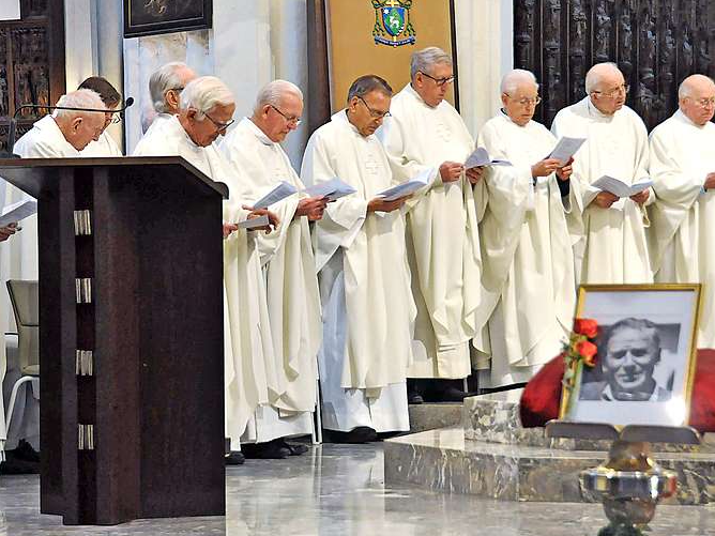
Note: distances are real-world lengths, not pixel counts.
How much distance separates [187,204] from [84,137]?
214 centimetres

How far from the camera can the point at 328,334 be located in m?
7.91

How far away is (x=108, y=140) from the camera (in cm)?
797

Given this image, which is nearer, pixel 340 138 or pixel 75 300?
pixel 75 300

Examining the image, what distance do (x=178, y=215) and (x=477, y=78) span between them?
4582mm

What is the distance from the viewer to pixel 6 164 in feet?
16.9

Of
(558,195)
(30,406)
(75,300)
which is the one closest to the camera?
(75,300)

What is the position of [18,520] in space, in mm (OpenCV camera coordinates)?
(-1186, 884, 5391)

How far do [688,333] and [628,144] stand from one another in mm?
5947

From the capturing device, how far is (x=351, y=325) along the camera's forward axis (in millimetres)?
7782

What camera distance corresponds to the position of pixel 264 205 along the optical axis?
21.5 ft

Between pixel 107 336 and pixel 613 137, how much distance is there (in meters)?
4.55

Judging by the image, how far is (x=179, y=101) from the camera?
22.9 ft

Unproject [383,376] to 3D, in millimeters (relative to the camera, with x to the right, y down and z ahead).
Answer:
(132, 546, 7765)

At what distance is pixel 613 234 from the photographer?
868cm

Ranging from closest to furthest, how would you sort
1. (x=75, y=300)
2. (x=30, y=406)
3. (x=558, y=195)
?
(x=75, y=300) → (x=30, y=406) → (x=558, y=195)

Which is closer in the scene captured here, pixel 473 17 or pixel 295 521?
pixel 295 521

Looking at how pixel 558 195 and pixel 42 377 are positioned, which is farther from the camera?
pixel 558 195

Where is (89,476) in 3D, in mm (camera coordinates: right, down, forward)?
(-896, 698, 5148)

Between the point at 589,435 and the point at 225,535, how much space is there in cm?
206

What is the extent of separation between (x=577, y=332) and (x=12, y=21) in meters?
9.36

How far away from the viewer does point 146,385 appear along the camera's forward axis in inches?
209

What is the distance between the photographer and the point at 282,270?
7306 mm
